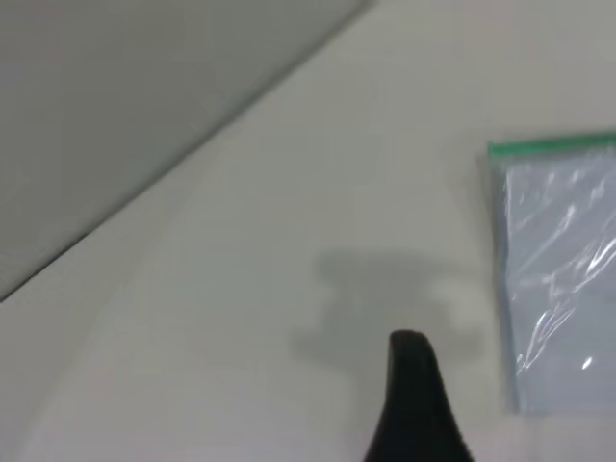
(1) What's the camera depth reading for the bag at [501, 155]? Roughly is fine.
Solution: 50 cm
(2) Find the depth of the spot at [385, 166]. Roughly is fine.
Solution: 52 cm
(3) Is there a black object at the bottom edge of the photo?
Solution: Yes, a black object pokes up from the bottom edge.
(4) How far is the spot at [60, 372] from me, looking through this camera? Roughly is fine.
Solution: 55 cm
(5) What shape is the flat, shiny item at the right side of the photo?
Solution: Roughly rectangular.
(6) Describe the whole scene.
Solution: A plain, pale grey surface fills most of the view, with a darker grey area in the upper left corner. At the right, partly cut off by the edge, lies a shiny plastic bag with a green strip along its top. A dark gripper finger reaches in from the bottom, and a soft shadow falls on the surface near it.
